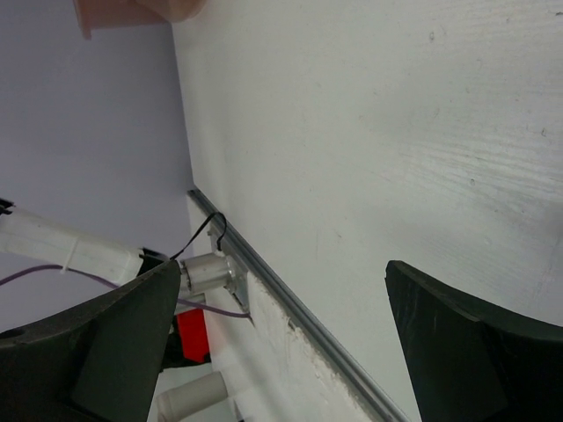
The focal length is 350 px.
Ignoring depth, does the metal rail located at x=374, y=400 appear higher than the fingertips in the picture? No.
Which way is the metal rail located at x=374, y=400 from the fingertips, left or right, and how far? The off-center distance of the metal rail located at x=374, y=400 from the gripper centerline is 3.1 inches right.
